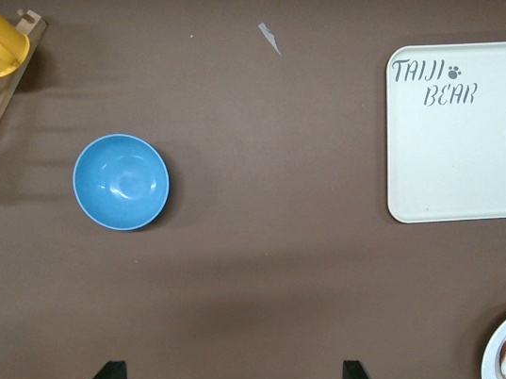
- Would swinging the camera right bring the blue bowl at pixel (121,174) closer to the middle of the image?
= no
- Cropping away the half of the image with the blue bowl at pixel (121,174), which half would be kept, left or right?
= right
